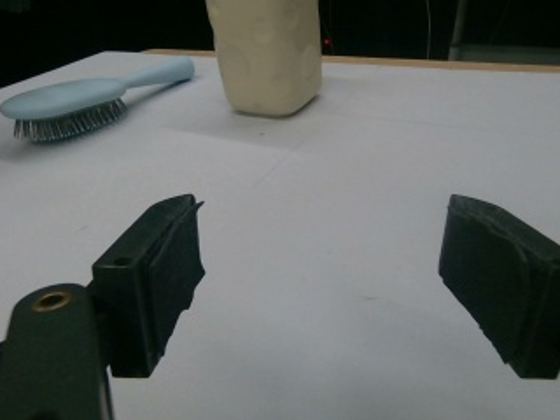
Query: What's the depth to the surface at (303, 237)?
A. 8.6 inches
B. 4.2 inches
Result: A. 8.6 inches
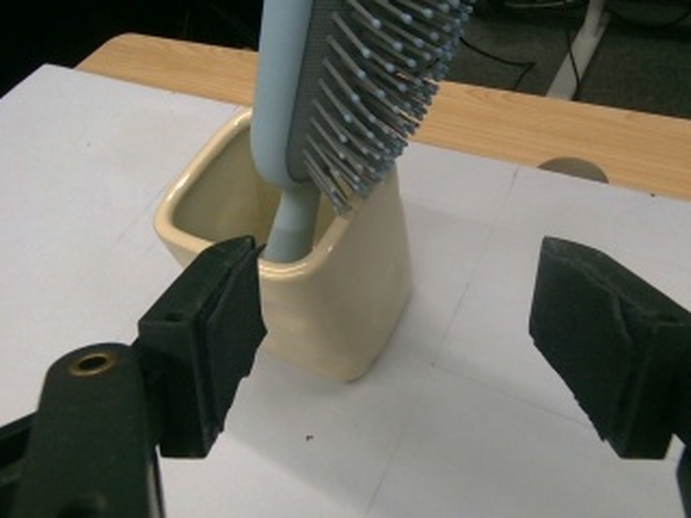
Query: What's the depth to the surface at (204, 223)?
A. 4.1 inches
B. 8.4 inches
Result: B. 8.4 inches
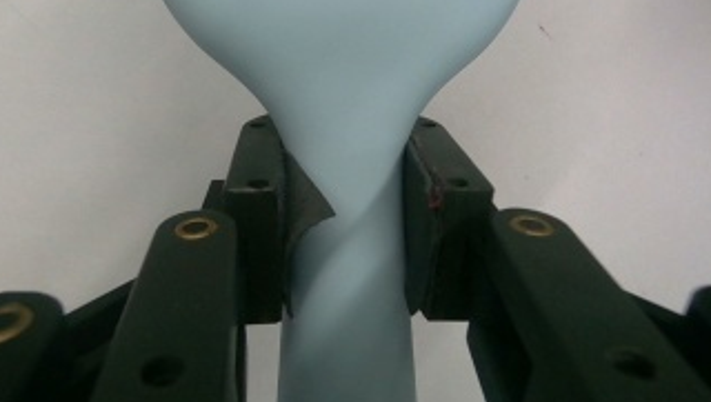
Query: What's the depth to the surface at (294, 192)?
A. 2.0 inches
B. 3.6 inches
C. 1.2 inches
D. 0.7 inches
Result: B. 3.6 inches
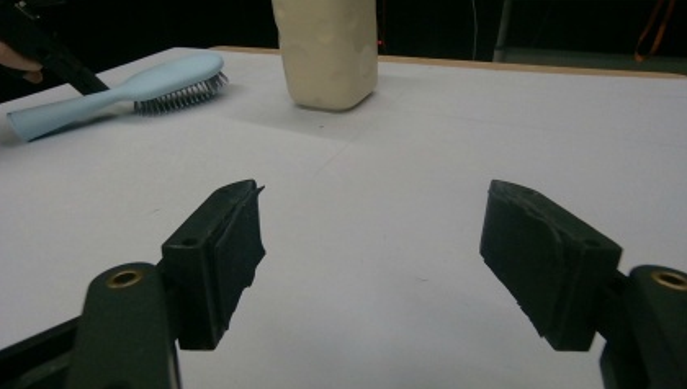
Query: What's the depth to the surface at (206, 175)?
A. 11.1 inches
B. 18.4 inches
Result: A. 11.1 inches
